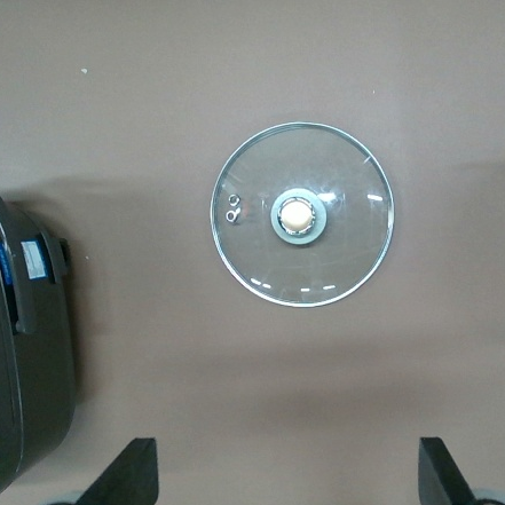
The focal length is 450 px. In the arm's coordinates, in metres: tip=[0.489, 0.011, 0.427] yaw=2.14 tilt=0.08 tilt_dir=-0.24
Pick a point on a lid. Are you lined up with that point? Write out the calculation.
Lid: at (337, 246)
Spot straight below the gripper: (328, 280)
Offset right in the image ≈ 0.013 m
Offset up in the image ≈ 0.045 m
Image right, in the arm's axes = (cos(yaw), sin(yaw)) = (cos(2.14), sin(2.14)) = (-0.539, 0.842)
Image up, in the arm's axes = (-sin(yaw), cos(yaw)) = (-0.842, -0.539)
Move = offset right × image right + offset up × image up = 0.013 × (-0.539, 0.842) + 0.045 × (-0.842, -0.539) = (-0.045, -0.013) m
Target = tip + move = (0.489, 0.011) + (-0.045, -0.013) = (0.444, -0.002) m
Length of the move = √((-0.045)² + (-0.013)²) = 0.047 m
Lined up (within 0.02 m)? 0.047 ≥ 0.02, so no
